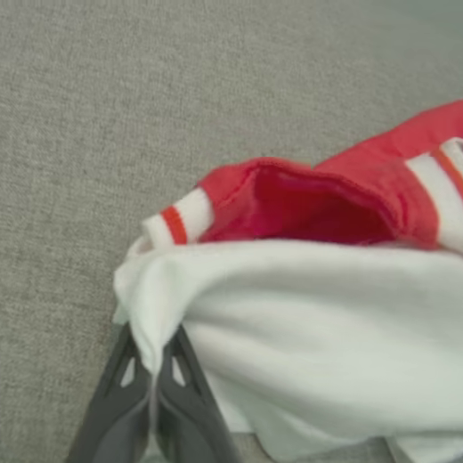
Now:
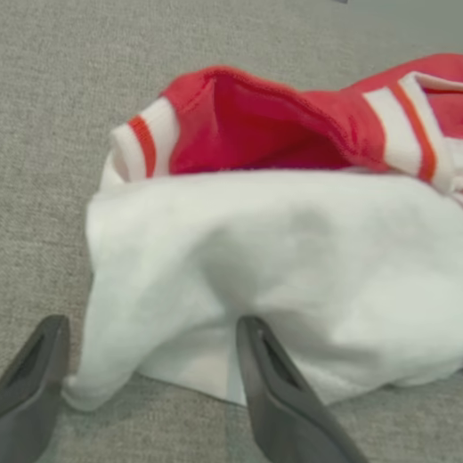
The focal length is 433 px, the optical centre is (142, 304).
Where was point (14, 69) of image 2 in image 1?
[41, 86]
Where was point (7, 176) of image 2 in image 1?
[36, 224]
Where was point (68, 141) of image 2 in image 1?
[99, 182]
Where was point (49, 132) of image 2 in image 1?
[79, 169]
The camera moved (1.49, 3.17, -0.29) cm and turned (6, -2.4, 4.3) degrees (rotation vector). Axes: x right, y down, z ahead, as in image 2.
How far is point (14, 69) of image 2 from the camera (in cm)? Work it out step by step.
Match in image 1: (41, 86)
Lens distortion: small
Without the rotation = (41, 86) rotated by (-6, 2.4, -4.3) degrees = (50, 149)
Disparity in y = 149 − 69 = 80 px
Pixels from centre = 149 − 304 = -155 px
Depth = (focal length × move down − pixels from centre × move ahead) ÷ disparity = (433 × 3.17 − (-155) × (-0.29)) ÷ 80 = (1372.61 − 44.95) ÷ 80 = 1327.66 ÷ 80 = 16.6 cm
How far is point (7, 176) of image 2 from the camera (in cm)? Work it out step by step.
Match in image 1: (36, 224)
Lens distortion: small
Without the rotation = (36, 224) rotated by (-6, 2.4, -4.3) degrees = (52, 278)
Disparity in y = 278 − 176 = 102 px
Pixels from centre = 278 − 304 = -26 px
Depth = (focal length × move down − pixels from centre × move ahead) ÷ disparity = (433 × 3.17 − (-26) × (-0.29)) ÷ 102 = (1372.61 − 7.54) ÷ 102 = 1365.07 ÷ 102 = 13.4 cm
